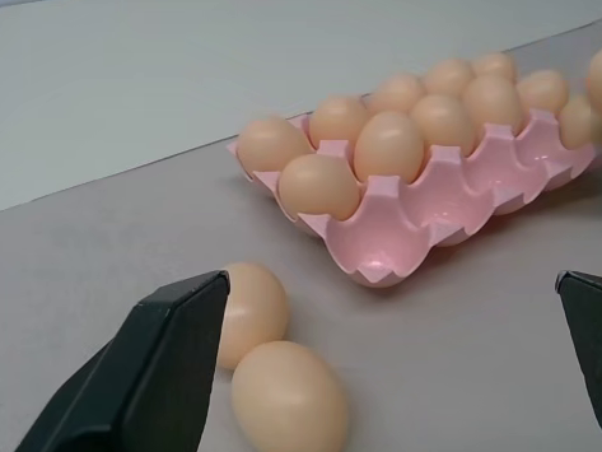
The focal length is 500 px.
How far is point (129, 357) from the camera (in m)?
0.067
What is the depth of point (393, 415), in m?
0.193
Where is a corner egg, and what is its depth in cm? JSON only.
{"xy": [390, 149], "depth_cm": 26.8}
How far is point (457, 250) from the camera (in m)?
0.271
